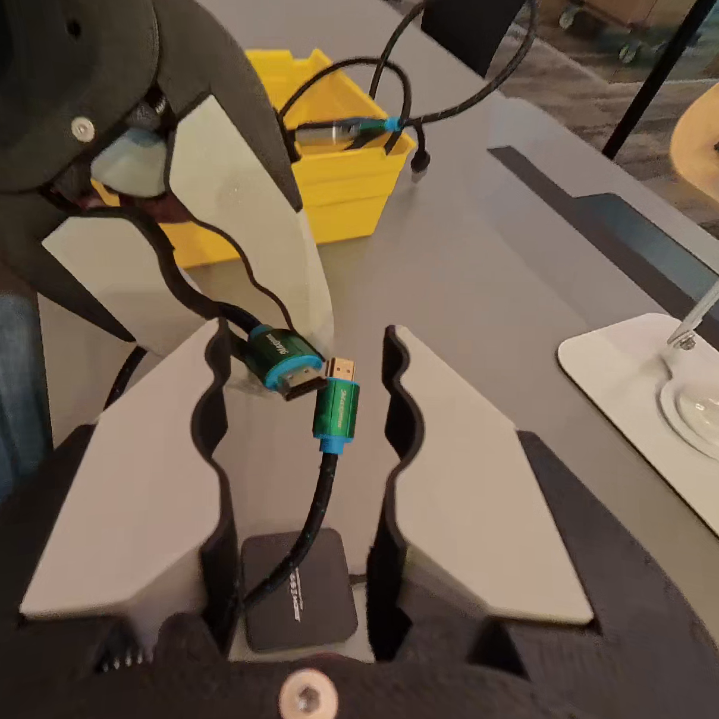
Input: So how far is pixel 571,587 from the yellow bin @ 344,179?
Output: ~41 centimetres.
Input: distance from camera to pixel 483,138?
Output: ~72 centimetres.
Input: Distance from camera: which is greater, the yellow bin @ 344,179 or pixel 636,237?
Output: Pixel 636,237.
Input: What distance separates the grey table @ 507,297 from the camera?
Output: ~50 centimetres.
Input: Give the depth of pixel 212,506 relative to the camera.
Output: ~7 centimetres.
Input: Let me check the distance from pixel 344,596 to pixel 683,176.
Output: ~36 centimetres.
